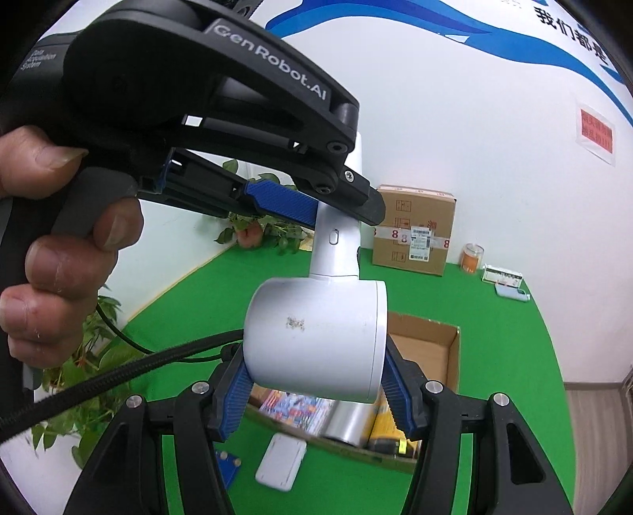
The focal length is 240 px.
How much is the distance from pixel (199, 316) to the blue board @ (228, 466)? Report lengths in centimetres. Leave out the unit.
48.3
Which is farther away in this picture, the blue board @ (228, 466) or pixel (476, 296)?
pixel (476, 296)
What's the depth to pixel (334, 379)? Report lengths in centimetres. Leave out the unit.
8.8
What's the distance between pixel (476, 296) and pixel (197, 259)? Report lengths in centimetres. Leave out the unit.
112.9
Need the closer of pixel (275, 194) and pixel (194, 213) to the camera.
pixel (275, 194)
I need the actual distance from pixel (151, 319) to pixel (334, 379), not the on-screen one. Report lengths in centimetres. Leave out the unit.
82.0
